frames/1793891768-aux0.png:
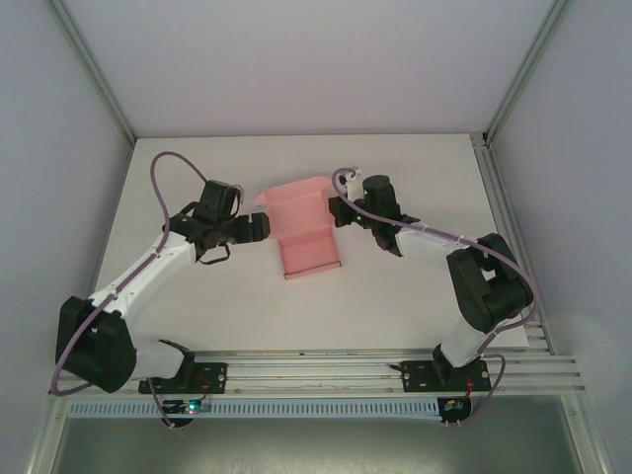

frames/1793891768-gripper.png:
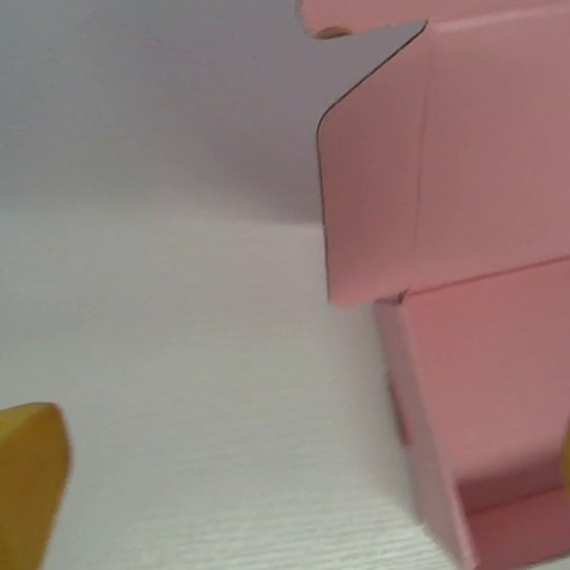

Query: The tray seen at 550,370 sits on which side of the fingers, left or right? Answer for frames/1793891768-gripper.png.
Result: right
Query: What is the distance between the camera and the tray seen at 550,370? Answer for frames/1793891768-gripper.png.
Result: 235 millimetres
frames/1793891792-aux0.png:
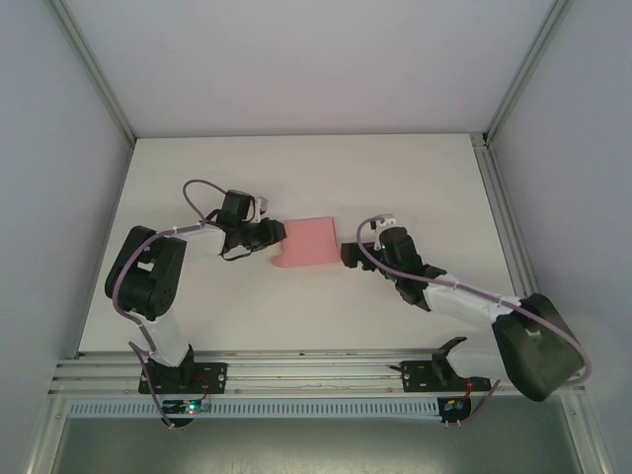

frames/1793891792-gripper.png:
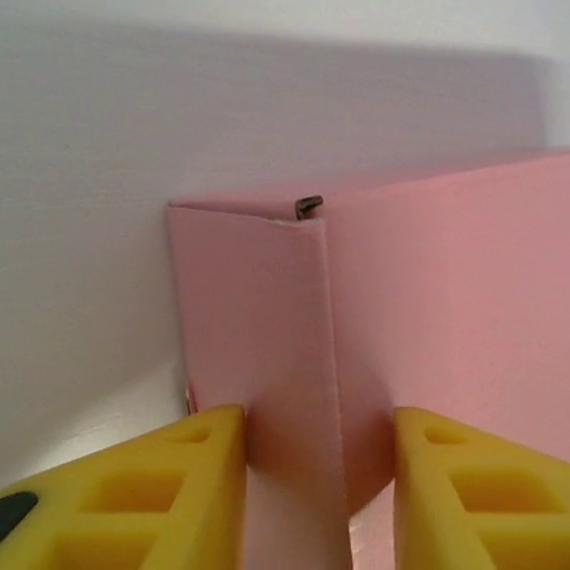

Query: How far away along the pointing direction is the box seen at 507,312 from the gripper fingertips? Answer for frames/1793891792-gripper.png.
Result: 30 millimetres
